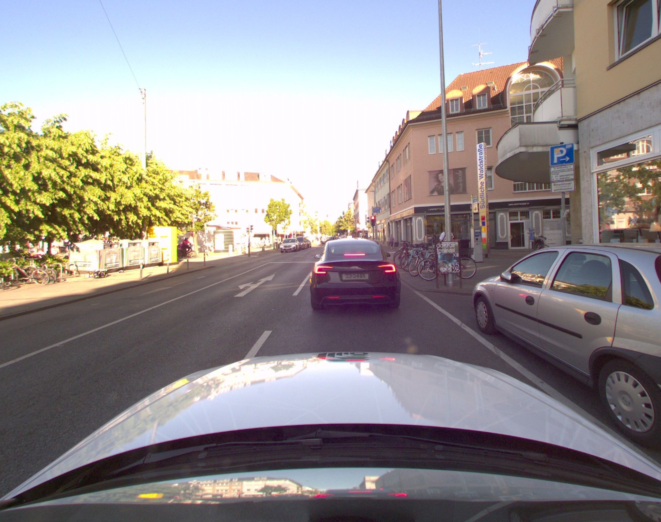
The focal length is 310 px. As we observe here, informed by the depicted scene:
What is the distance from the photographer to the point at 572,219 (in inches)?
412

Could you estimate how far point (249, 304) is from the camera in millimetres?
7191

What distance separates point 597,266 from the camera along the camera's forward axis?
2.78m

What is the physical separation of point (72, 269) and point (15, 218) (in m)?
2.89

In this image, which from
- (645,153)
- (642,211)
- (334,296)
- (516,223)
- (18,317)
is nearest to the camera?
(334,296)

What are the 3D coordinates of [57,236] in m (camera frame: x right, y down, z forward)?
(-11.26, -1.06, 13.15)

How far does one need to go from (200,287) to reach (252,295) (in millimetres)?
3154

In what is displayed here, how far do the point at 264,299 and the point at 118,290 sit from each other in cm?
667

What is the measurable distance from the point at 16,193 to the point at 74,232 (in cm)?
496

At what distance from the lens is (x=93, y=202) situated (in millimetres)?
14862

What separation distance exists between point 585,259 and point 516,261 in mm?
1183

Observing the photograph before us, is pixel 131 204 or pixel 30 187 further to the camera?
pixel 131 204

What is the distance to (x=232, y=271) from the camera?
51.2ft

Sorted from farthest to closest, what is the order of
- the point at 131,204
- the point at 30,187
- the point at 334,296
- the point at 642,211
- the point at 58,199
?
1. the point at 131,204
2. the point at 58,199
3. the point at 30,187
4. the point at 642,211
5. the point at 334,296

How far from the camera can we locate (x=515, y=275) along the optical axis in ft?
13.0

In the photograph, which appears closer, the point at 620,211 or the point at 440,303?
the point at 440,303

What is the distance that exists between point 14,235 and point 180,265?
8541 mm

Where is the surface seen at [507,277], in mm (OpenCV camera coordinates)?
(2275, 203, 3975)

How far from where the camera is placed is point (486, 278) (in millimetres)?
4899

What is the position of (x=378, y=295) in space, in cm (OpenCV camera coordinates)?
(91, 61, 585)

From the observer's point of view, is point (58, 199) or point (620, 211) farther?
point (58, 199)

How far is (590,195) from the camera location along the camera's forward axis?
795 centimetres

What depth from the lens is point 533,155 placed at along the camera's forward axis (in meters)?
8.79
